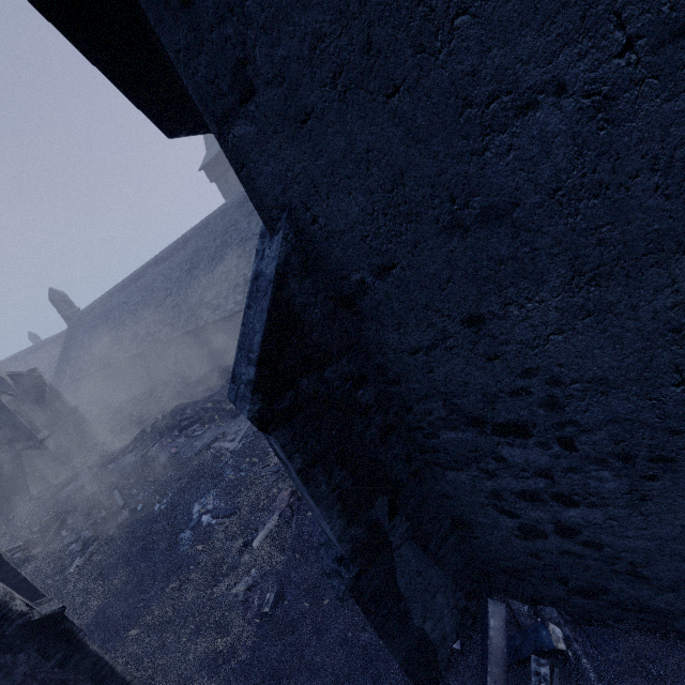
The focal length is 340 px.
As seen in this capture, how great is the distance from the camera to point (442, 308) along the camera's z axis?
243 centimetres

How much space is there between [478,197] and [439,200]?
0.73 feet

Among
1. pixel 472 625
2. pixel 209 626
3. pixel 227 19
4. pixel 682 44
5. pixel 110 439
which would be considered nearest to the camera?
pixel 682 44

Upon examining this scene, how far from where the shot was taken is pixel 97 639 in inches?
256

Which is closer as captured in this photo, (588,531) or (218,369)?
(588,531)

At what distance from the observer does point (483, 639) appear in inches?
143

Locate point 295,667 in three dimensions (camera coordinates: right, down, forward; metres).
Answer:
(-0.61, 4.22, 4.45)

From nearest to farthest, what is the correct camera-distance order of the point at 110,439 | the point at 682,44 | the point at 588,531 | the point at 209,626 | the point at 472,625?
the point at 682,44 → the point at 588,531 → the point at 472,625 → the point at 209,626 → the point at 110,439

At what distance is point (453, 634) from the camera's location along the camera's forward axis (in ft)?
12.2

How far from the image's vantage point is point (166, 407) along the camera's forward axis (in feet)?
58.7

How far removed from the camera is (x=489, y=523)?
3432mm

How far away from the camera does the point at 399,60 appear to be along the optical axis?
5.89ft

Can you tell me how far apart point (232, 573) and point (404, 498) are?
192 inches

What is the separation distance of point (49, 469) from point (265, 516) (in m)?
16.4

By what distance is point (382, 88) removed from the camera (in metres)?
1.89

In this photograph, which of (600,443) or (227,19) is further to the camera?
(600,443)

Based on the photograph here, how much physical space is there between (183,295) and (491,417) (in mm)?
25518

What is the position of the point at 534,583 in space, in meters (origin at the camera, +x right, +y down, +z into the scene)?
(2.04, 2.56, 3.63)

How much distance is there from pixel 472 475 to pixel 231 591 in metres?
5.36

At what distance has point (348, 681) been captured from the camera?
13.3 ft

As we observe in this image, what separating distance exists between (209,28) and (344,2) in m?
0.92

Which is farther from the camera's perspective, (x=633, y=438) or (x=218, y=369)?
(x=218, y=369)

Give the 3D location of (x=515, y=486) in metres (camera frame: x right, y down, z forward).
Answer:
(1.52, 1.27, 3.02)
